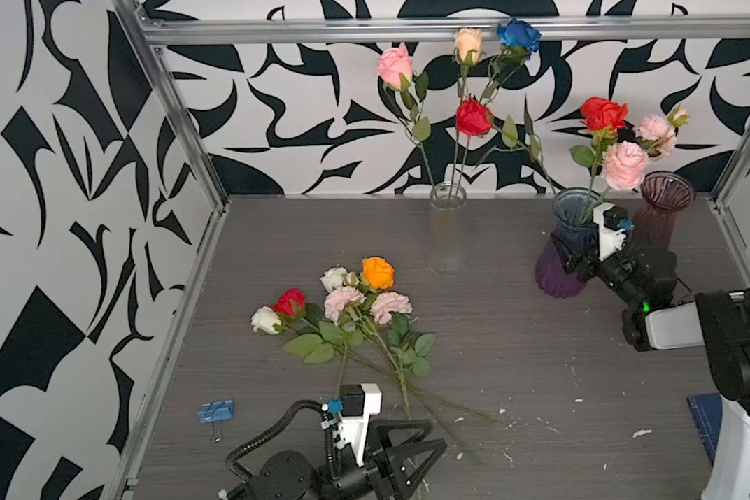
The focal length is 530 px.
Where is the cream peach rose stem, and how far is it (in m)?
(467, 42), 0.872 m
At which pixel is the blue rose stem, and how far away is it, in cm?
(517, 38), 86.6 cm
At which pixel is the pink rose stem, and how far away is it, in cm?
(394, 67), 79.4 cm
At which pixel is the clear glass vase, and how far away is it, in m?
(447, 228), 1.039 m
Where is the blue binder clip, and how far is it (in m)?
(213, 412), 0.875 m
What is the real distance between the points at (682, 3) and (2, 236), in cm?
110.5
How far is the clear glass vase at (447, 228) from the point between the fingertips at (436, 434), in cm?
44.5
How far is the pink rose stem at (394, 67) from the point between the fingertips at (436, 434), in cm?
53.0
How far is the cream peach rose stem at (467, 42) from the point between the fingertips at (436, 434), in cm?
61.3
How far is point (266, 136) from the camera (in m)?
1.162
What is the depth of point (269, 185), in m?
1.272
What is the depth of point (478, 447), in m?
0.876
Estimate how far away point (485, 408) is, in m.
0.919
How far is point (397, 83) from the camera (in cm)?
80.9
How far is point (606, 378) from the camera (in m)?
0.953
